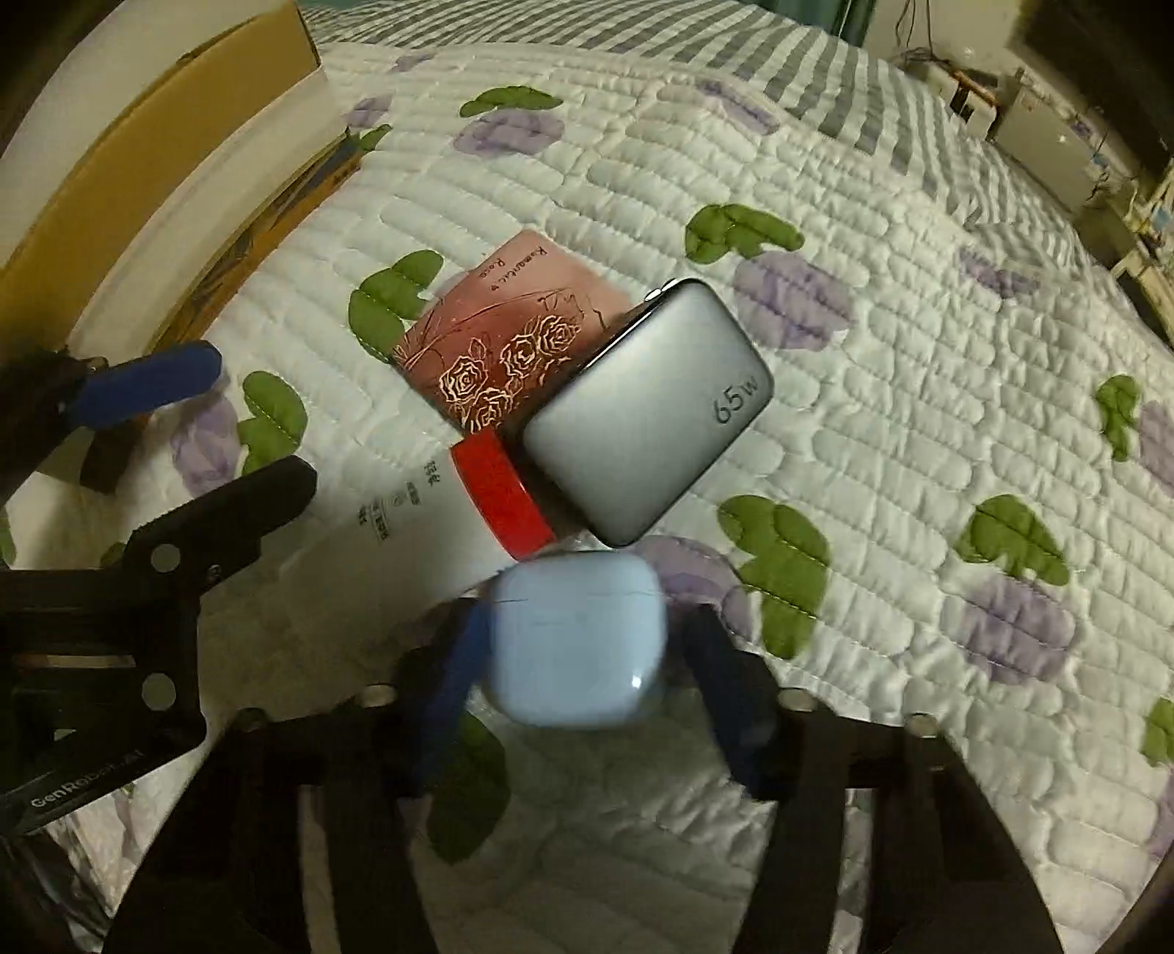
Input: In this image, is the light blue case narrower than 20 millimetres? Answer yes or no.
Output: No
